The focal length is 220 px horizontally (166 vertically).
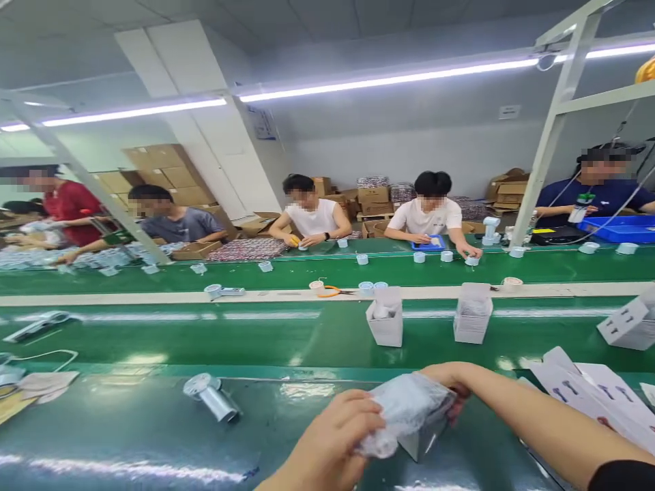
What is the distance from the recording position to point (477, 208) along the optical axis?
10.301 feet

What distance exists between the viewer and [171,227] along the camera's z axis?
7.049ft

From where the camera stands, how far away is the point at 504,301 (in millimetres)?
727

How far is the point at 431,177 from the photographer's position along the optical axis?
1070mm

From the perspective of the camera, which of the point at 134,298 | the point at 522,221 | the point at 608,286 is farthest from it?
the point at 134,298

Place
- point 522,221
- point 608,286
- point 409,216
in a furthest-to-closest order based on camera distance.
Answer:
point 409,216 → point 522,221 → point 608,286

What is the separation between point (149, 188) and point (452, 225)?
2164mm

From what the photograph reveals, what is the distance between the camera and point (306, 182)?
128.3cm

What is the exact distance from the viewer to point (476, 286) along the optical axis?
0.51 m

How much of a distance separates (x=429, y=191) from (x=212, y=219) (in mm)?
1772

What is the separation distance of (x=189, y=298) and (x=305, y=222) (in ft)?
3.01

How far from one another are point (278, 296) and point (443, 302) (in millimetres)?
690

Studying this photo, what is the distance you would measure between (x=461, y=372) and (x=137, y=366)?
0.95 meters

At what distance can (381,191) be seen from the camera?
340.2 cm

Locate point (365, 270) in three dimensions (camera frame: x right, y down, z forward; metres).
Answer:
(0.204, 0.169, 1.114)

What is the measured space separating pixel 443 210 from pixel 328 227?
0.81 m

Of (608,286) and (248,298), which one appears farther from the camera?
(248,298)

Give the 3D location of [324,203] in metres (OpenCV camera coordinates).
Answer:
(-0.009, -0.395, 1.562)

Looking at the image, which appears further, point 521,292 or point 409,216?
point 409,216

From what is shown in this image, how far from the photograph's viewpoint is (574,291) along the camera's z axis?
611mm

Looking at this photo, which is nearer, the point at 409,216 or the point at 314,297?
the point at 314,297

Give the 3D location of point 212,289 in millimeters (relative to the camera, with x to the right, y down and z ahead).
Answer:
(-485, 252, 1065)

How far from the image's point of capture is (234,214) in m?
4.44
